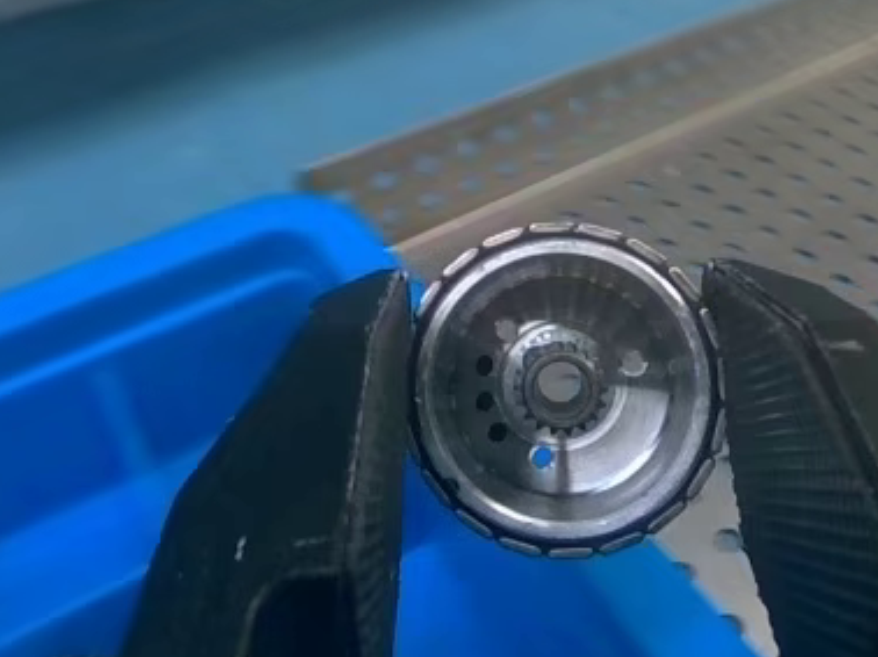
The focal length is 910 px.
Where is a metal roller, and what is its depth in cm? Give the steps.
Location: (567, 381)
Edge pixels: (566, 226), (566, 556)
Apparent size = 556 - 226 = 330 px
Physical size: about 3.7 cm
Distance = focal length * physical size / apparent size = 910 * 3.7 / 330 = 10.2 cm
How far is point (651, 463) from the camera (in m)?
0.102
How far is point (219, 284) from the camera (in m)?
0.209
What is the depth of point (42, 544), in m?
0.199
